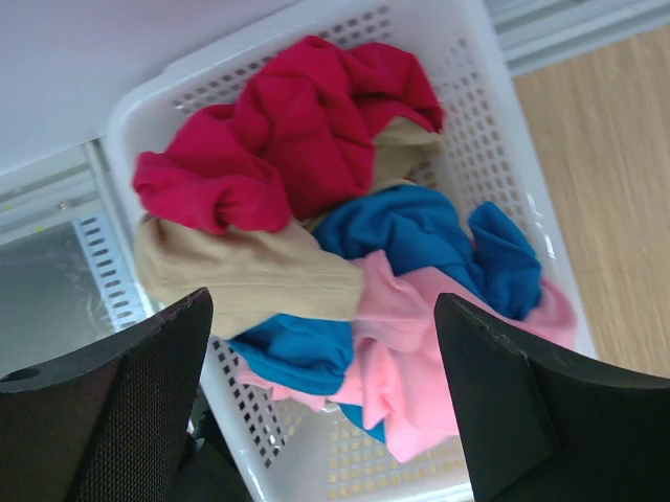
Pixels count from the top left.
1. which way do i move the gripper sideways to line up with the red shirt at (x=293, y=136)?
left
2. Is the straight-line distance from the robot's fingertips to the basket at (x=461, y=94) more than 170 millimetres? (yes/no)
Yes.
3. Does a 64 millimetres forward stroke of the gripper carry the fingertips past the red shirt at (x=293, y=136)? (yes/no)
No.
